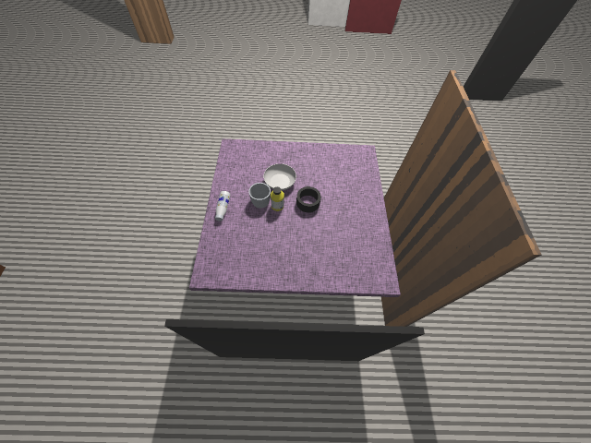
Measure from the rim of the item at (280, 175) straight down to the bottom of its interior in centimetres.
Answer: 3.6 centimetres
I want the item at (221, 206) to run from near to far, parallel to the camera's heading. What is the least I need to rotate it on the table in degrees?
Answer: 1 deg
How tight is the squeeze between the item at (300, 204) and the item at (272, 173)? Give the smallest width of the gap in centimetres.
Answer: 4.3 centimetres
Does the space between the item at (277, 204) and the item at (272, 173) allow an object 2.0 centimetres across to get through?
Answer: yes
